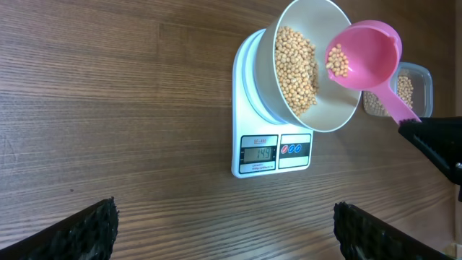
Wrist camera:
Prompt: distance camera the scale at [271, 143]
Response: About 35.1 centimeters

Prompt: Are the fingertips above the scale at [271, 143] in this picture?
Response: No

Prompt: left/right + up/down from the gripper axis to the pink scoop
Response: Right by 14.5 centimeters, then up by 5.0 centimeters

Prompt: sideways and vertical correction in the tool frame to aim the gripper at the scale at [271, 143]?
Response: Right by 6.0 centimeters, then down by 9.9 centimeters

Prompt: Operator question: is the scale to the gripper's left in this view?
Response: No

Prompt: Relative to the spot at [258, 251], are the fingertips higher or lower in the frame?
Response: Higher

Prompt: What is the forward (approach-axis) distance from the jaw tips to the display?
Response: About 21.9 centimeters

